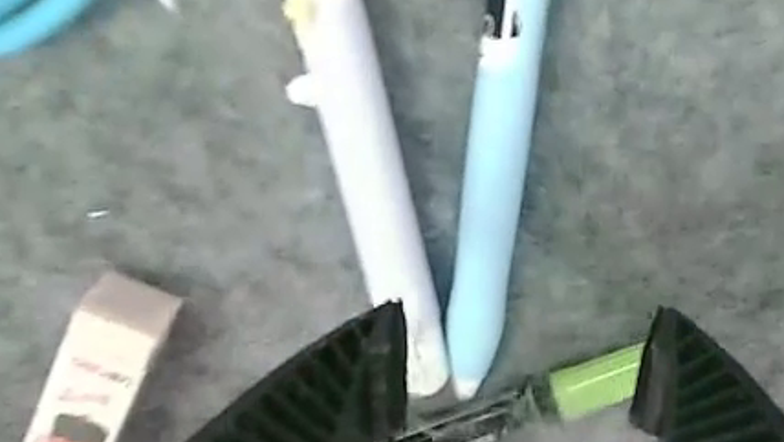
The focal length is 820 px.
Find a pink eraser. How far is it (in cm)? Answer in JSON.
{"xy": [74, 408], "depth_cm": 15.6}
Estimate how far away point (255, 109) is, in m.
0.153
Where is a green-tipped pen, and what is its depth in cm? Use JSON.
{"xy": [592, 384], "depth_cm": 16.9}
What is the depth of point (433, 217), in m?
0.162
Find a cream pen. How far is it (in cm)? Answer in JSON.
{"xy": [332, 74], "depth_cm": 14.5}
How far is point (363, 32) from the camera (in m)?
0.144
